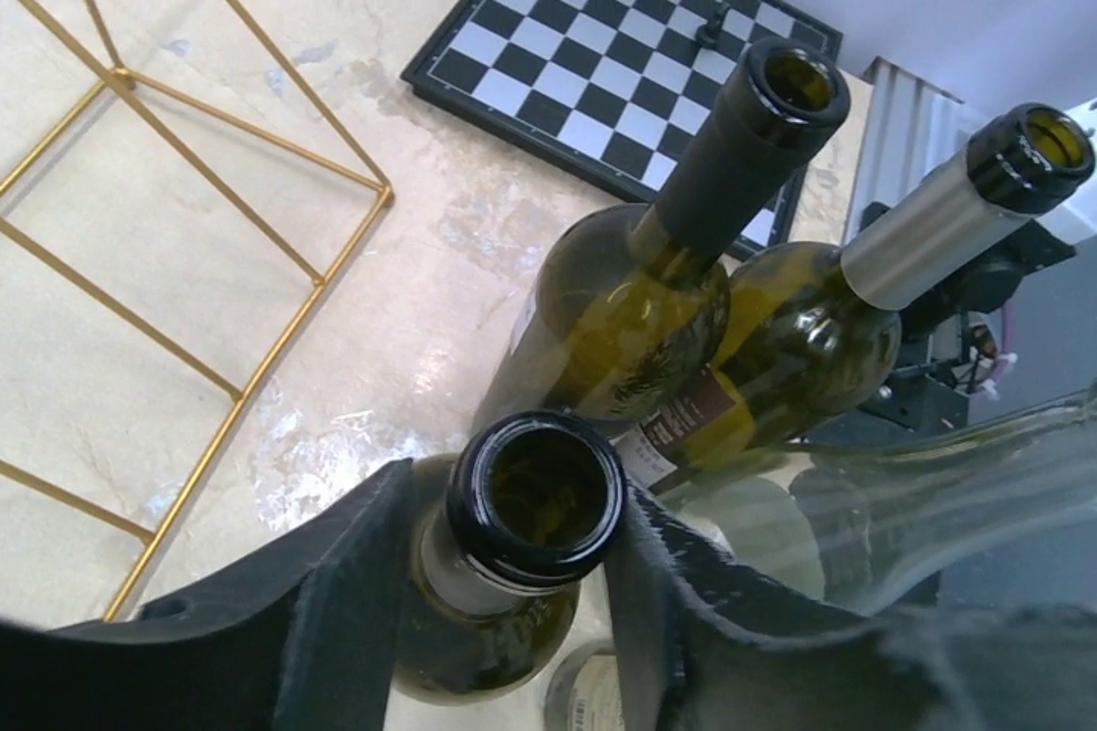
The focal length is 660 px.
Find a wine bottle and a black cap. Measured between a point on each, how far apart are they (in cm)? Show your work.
Wine bottle: at (618, 330), depth ≈ 22.5 cm
Black cap: at (1032, 159), depth ≈ 16.7 cm
Difference in the image plane ≈ 10.8 cm
Depth difference = 22.5 - 16.7 = 5.8 cm
Straight-line distance = √(difference in the image plane² + depth difference²) = √(10.8² + 5.8²) = 12.3 cm
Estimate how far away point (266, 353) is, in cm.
39.6
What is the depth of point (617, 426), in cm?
28.0
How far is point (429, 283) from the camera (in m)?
0.440
